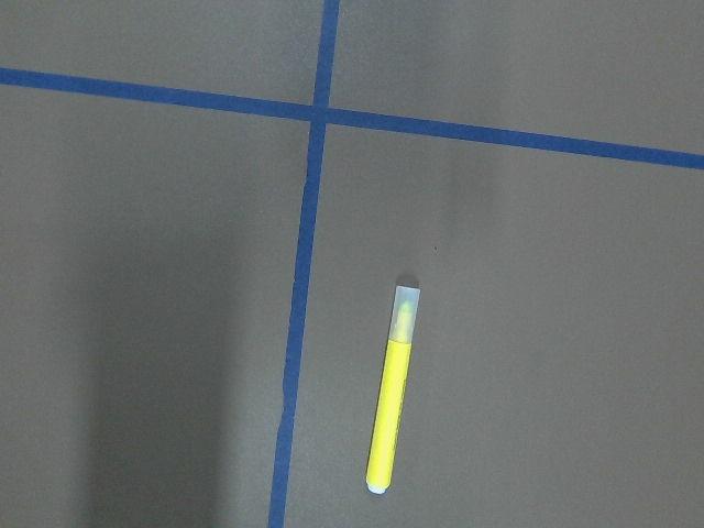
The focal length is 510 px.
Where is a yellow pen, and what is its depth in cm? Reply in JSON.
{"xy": [393, 408], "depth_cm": 33.6}
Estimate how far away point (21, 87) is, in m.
0.315
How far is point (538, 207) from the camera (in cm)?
34.0
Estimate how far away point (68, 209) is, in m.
0.318
